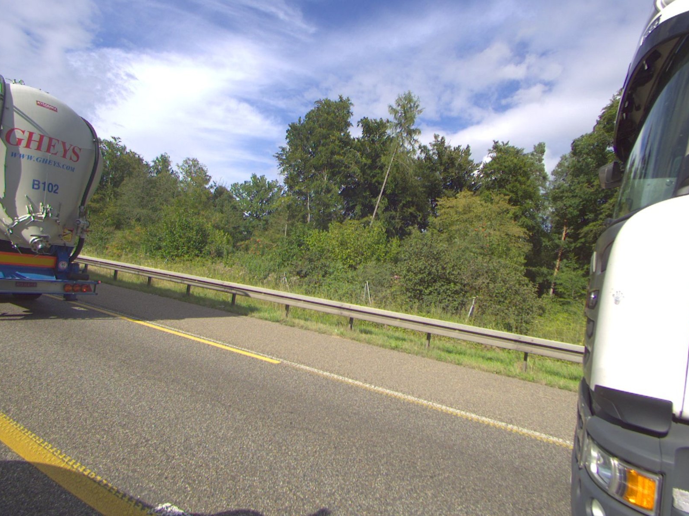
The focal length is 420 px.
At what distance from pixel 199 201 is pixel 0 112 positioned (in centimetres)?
5148

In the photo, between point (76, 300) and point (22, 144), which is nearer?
point (22, 144)

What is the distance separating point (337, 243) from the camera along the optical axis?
2376 cm

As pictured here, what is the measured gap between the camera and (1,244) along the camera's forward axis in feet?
25.4

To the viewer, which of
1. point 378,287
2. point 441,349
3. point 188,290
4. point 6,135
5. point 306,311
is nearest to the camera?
point 6,135

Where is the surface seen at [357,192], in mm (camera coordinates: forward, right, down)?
(60687, 1796, -8964)

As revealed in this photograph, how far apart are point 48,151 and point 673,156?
26.1 ft

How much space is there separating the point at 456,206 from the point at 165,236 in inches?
830

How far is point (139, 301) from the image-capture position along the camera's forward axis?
11089mm

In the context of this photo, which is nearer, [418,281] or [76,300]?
[76,300]

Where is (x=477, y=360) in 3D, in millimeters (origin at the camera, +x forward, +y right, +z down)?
(8999, 2796, 2076)

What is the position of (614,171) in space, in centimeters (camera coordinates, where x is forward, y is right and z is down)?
(368, 228, -70)

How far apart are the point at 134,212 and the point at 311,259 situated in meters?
57.6

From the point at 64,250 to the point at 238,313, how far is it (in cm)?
464

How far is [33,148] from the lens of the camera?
651 cm

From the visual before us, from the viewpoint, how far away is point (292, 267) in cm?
2356

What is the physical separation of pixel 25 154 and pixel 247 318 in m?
5.68

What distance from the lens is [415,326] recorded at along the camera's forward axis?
30.7ft

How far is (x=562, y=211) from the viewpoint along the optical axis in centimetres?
5922

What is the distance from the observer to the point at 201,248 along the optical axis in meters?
25.0

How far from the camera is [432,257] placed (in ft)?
58.6

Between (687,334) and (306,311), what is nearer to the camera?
(687,334)

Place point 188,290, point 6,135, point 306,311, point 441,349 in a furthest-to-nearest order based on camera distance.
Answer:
point 188,290
point 306,311
point 441,349
point 6,135
